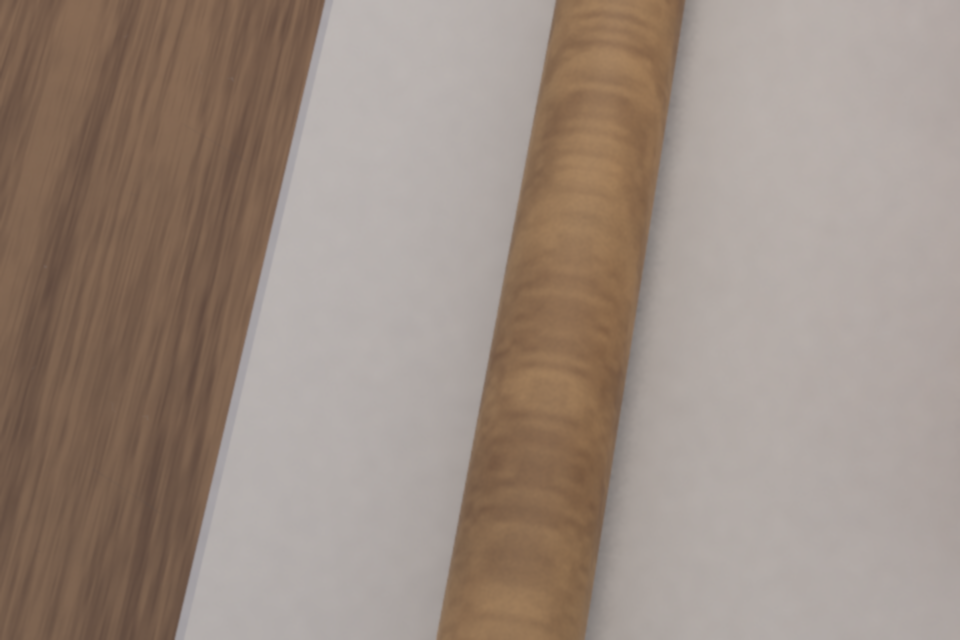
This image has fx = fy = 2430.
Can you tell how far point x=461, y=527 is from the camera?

Point x=461, y=527 sits 41.8cm from the camera.

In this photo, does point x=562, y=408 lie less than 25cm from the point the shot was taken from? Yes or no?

no

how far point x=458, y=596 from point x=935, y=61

The estimated distance from point x=935, y=61 to point x=458, y=596 is 15.5cm.

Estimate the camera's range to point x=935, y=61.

The z-distance from the camera to point x=935, y=61 is 48.3cm.

